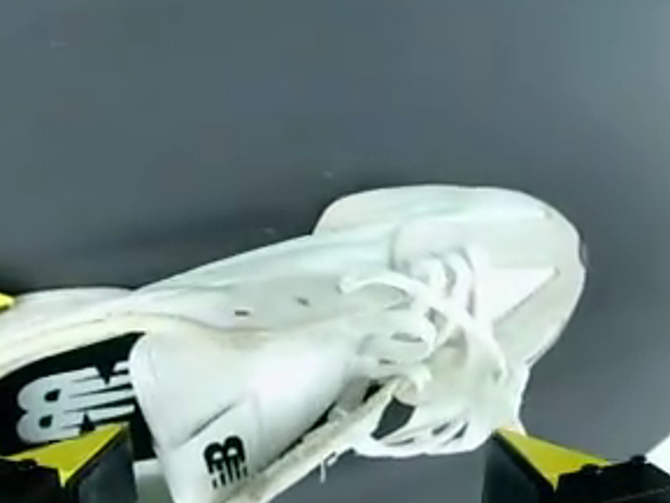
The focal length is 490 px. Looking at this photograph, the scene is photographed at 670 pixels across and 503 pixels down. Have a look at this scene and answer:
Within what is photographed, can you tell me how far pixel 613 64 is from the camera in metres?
0.297

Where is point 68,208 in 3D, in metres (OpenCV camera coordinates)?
(-0.115, -0.019, 0.191)

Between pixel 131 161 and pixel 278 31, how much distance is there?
9.3 cm

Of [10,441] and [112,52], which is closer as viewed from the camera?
[10,441]

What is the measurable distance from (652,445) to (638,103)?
0.269m

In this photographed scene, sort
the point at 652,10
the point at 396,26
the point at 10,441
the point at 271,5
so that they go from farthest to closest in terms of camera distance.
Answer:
the point at 652,10
the point at 396,26
the point at 271,5
the point at 10,441

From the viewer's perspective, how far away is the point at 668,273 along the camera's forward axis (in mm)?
317

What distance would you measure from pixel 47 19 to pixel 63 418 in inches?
6.97

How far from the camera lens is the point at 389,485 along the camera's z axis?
9.47 inches

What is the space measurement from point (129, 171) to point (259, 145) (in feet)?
0.196

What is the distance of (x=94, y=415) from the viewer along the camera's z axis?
0.157 metres

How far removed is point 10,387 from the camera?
0.144 m

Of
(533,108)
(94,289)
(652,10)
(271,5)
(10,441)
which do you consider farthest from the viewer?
(652,10)

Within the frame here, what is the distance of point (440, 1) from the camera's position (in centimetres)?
25.0

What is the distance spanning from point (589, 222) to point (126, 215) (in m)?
0.266

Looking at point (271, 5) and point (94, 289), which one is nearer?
point (94, 289)

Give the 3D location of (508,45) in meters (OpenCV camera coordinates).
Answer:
(0.105, -0.123, 0.264)

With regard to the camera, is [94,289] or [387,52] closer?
[94,289]

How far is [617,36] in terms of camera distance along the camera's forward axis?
0.301 metres

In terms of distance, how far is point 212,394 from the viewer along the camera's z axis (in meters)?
0.119

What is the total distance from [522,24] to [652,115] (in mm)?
139

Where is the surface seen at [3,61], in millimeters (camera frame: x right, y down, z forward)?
(-152, -89, 178)

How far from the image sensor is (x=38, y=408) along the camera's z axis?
0.489ft
